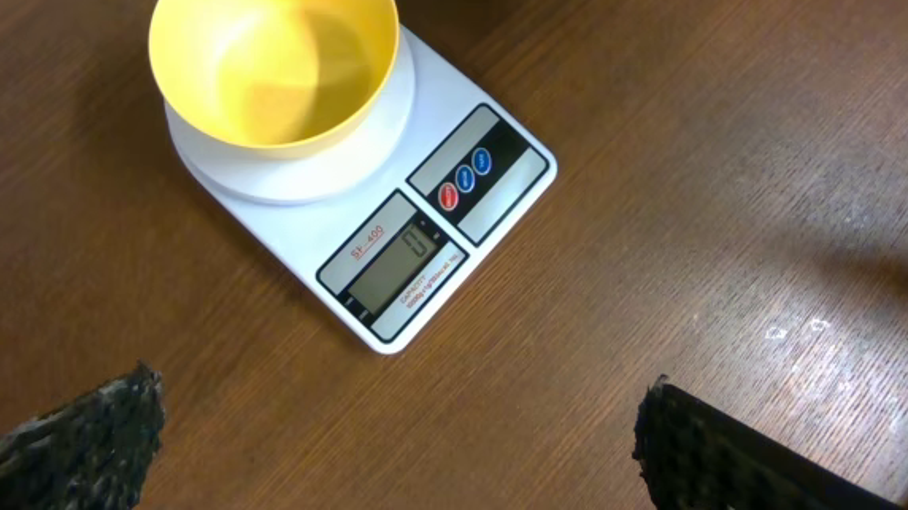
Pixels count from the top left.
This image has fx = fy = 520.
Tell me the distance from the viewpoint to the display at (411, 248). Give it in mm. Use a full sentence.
From where the picture was taken, the display at (411, 248) is about 288 millimeters away.
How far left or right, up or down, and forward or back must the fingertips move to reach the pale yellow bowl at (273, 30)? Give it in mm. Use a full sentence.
For the jaws to reach the pale yellow bowl at (273, 30), they need to travel 76 millimeters left, 42 millimeters up and 242 millimeters forward.
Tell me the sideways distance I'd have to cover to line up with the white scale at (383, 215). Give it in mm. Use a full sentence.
The TCP must translate sideways to align with the white scale at (383, 215), by 13 millimeters left.
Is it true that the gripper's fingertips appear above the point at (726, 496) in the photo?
Yes.
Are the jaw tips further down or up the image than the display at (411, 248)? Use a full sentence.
The jaw tips are further down in the image.
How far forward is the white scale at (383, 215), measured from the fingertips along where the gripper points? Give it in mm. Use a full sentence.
In the gripper's forward direction, the gap from the tips to the white scale at (383, 215) measures 191 millimeters.
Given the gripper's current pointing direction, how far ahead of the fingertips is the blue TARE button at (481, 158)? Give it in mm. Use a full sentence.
The gripper's remaining advance to be level with the blue TARE button at (481, 158) is 216 millimeters.
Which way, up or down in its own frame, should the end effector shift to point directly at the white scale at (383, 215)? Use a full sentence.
For pointing at the white scale at (383, 215), the required vertical shift in the gripper's own frame is down.
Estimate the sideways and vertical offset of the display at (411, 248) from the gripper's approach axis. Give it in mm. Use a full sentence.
Aligning the claw with the display at (411, 248) in the end effector's frame takes 3 millimeters right and 66 millimeters down.
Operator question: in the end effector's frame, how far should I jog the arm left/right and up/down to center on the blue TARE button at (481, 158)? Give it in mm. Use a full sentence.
The alignment correction needed for the blue TARE button at (481, 158) in the tool frame is 44 millimeters right and 25 millimeters down.
